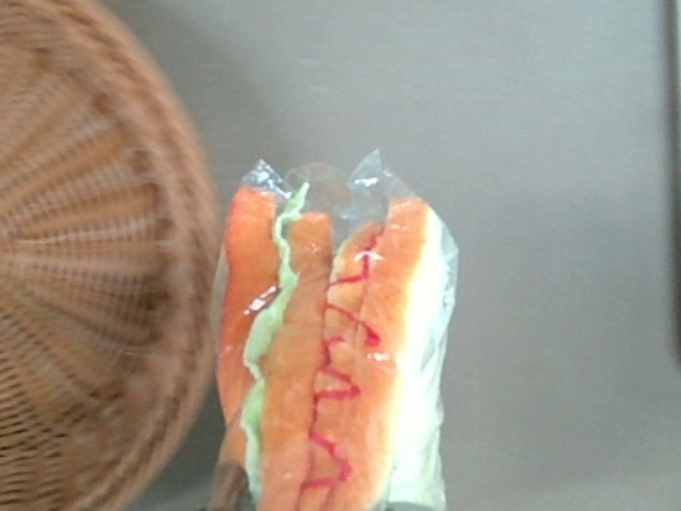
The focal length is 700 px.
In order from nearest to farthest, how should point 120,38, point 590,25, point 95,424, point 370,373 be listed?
1. point 370,373
2. point 120,38
3. point 590,25
4. point 95,424

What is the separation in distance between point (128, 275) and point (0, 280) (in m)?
0.064

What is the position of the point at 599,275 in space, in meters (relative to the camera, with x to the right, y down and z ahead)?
(0.133, 0.010, 0.351)

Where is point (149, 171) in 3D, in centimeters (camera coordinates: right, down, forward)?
(-9.2, -4.1, 33.8)

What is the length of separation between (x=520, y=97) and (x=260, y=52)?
12.9cm

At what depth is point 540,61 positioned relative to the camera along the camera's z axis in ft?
1.098

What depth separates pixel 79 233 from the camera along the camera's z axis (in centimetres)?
34.4

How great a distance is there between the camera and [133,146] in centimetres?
33.6

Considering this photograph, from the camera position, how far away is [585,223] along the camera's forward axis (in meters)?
0.347

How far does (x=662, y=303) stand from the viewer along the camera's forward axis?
13.82 inches

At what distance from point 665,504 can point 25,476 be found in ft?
1.103

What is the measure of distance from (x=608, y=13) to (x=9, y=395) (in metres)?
0.355

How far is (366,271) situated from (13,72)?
0.258 m

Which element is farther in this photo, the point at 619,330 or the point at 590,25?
the point at 619,330

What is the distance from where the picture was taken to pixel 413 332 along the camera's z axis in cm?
14.0

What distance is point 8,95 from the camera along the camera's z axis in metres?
0.334

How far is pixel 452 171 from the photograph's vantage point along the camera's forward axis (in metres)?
0.346

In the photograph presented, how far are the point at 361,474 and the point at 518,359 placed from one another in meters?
0.261

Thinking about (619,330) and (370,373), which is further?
(619,330)

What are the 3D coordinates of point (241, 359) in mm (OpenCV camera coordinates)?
(-19, 20, 138)

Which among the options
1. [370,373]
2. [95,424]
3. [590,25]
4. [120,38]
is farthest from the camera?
[95,424]

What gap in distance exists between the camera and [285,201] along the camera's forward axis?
17.9cm
